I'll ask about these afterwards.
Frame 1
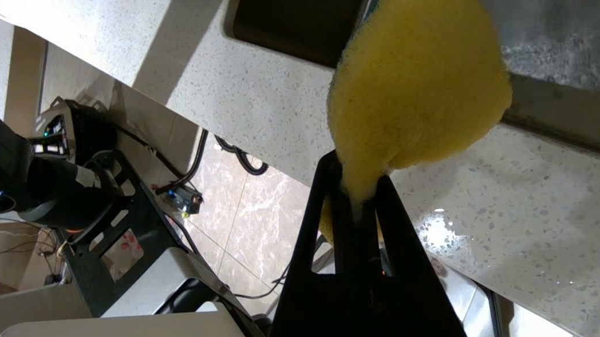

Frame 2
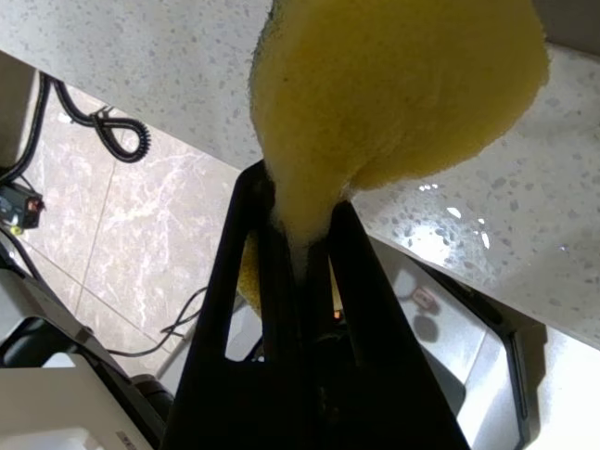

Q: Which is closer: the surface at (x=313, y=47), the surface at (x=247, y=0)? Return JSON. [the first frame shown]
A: {"answer": "surface at (x=247, y=0)"}
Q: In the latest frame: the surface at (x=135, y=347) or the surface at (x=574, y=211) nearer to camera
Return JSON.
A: {"answer": "surface at (x=574, y=211)"}
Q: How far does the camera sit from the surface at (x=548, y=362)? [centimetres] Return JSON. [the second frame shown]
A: {"answer_cm": 110.0}
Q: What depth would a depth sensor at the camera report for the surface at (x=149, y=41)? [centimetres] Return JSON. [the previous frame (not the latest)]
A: {"answer_cm": 50.8}
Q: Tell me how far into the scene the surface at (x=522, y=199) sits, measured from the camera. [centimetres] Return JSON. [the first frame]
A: {"answer_cm": 22.8}
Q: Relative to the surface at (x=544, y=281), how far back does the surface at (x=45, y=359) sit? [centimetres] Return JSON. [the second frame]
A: {"answer_cm": 17.2}
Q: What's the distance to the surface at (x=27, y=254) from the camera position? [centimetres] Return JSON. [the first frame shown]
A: {"answer_cm": 276.6}
